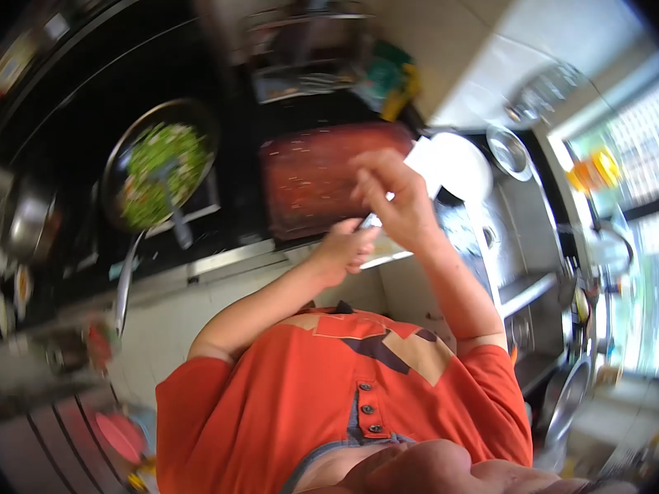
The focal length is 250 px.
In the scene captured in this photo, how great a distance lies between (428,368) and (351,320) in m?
0.129

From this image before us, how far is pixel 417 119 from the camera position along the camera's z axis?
22.82 inches

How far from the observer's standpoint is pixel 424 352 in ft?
0.916

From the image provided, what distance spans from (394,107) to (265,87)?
36.5 centimetres

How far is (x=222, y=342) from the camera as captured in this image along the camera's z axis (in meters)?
0.321

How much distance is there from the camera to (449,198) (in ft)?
2.012

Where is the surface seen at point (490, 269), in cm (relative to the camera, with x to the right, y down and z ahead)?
(61.3, 7.9, 82.2)

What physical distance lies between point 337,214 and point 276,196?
147 millimetres

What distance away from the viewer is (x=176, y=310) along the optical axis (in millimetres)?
1103

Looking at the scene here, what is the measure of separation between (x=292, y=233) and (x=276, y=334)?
0.957 ft

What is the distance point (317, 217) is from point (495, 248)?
72.1cm

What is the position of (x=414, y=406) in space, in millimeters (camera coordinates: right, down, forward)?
(90, 165, 216)

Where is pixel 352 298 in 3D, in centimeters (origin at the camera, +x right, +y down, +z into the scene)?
(11.6, 25.9, 125.1)

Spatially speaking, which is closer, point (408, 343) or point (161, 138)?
point (408, 343)

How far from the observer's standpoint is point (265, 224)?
0.561m

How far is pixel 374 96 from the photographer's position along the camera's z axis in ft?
1.974

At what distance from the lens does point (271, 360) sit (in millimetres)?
259

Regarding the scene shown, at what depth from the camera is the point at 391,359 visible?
0.277 metres

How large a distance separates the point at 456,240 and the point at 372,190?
44.0 cm
